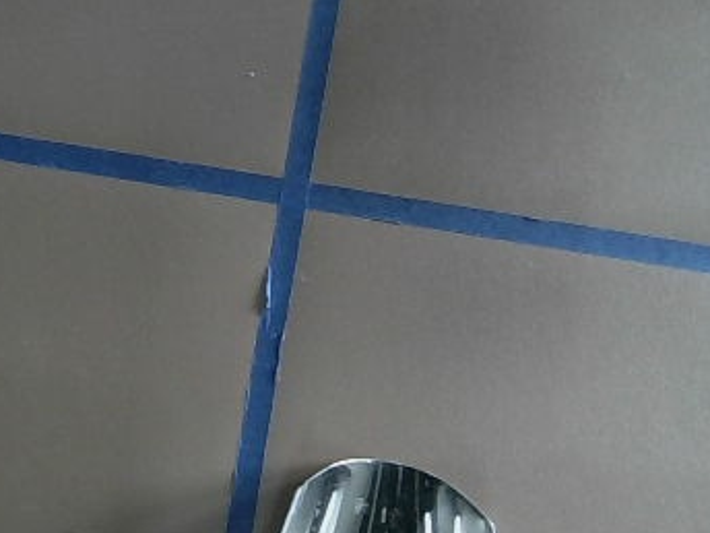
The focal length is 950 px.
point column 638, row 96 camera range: 37.2 centimeters
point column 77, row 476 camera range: 33.5 centimeters
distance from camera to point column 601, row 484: 35.6 centimeters
